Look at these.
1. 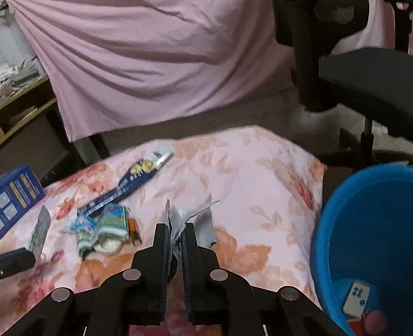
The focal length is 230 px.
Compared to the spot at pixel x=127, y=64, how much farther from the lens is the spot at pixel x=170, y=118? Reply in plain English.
The spot at pixel x=170, y=118 is farther by 0.145 metres.
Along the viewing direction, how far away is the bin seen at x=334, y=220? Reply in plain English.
It's roughly 0.226 metres from the lens.
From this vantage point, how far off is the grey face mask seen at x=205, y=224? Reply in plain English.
It's 0.175 metres away.
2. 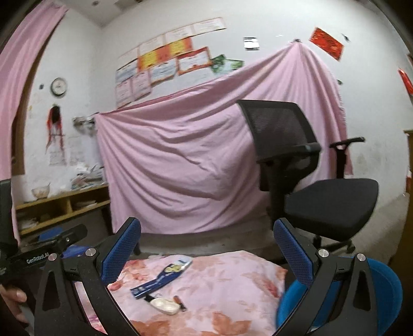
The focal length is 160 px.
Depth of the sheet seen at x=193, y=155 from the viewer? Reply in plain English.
Its depth is about 1.057 metres.
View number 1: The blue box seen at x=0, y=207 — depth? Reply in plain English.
0.269 metres from the camera.
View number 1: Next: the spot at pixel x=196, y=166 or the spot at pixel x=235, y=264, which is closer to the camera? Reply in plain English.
The spot at pixel x=235, y=264, it seems.
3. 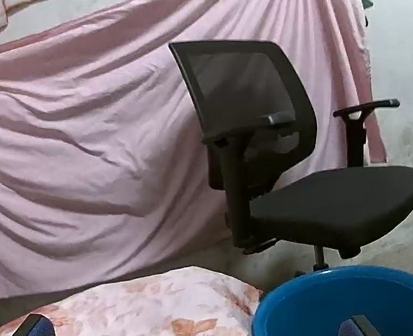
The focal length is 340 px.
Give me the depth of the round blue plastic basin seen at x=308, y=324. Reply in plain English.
It's roughly 0.494 metres from the lens.
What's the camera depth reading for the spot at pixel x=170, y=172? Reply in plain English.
The camera is 1.227 metres from the spot at pixel x=170, y=172.
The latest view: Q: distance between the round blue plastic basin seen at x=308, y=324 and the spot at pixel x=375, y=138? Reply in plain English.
I'd say 0.941 metres.
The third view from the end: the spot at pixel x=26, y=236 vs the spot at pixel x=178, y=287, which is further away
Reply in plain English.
I'd go with the spot at pixel x=26, y=236.
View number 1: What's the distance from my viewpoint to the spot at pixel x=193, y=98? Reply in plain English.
I'd estimate 1.018 metres.
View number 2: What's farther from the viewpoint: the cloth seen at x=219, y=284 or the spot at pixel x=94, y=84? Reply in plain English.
Looks like the spot at pixel x=94, y=84.
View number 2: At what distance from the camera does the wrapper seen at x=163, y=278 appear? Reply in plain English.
0.271 metres.
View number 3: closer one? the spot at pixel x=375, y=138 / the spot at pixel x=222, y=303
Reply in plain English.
Should be the spot at pixel x=222, y=303.
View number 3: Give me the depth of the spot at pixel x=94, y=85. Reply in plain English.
About 1.188 metres.
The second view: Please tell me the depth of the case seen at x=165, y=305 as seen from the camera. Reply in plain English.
It's 0.200 metres away.
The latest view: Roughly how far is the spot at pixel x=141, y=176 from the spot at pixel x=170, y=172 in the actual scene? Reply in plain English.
0.107 metres
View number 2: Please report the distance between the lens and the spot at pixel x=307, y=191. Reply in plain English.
Maybe 0.590 metres.
